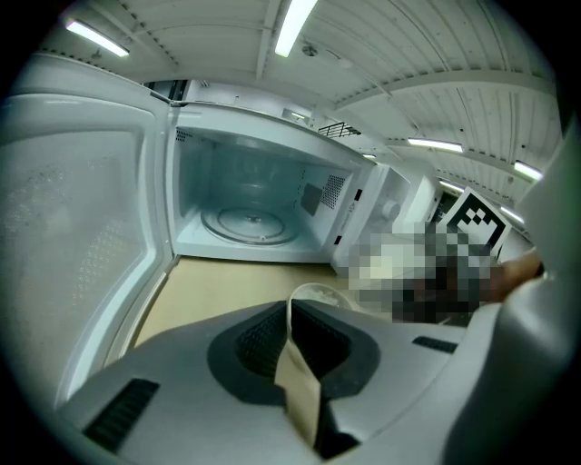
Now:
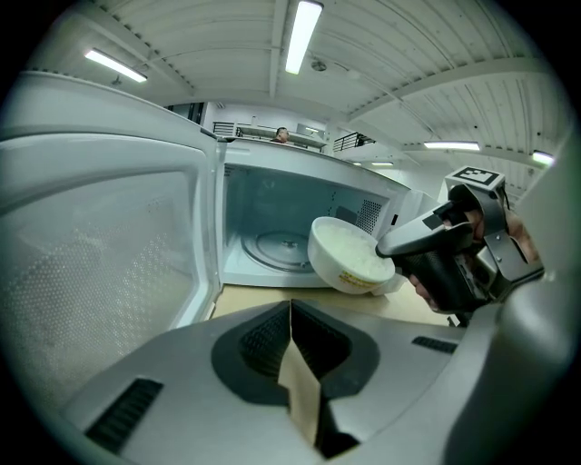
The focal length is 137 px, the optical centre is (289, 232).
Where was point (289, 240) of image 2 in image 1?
[253, 215]
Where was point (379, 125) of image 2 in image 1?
[365, 117]
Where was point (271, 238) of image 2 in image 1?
[235, 213]
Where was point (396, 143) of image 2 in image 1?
[380, 137]
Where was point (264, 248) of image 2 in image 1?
[226, 222]
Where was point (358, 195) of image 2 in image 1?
[324, 171]
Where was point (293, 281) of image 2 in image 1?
[253, 254]
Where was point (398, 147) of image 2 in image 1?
[382, 141]
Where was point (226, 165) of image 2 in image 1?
[178, 129]
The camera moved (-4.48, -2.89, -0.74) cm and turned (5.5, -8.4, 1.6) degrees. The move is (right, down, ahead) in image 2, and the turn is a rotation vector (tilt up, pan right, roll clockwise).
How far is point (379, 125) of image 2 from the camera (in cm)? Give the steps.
Match in image 1: (365, 117)
Lens distortion: too large to triangulate
Depth by eye ~ 263.6 cm
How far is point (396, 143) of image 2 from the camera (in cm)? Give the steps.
Match in image 1: (380, 137)
Lens distortion: too large to triangulate
Depth by eye ~ 303.3 cm
